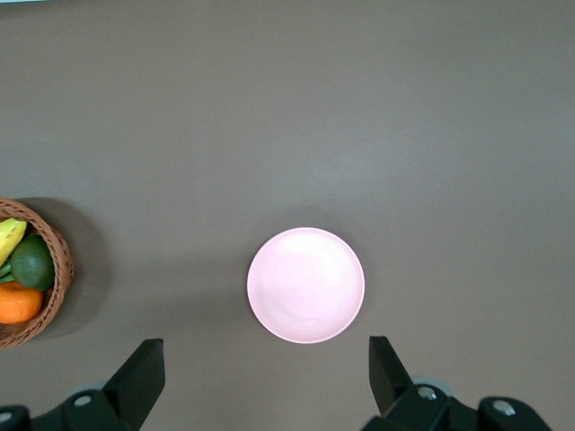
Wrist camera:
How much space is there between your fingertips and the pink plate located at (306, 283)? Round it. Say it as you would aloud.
Forty-four centimetres.
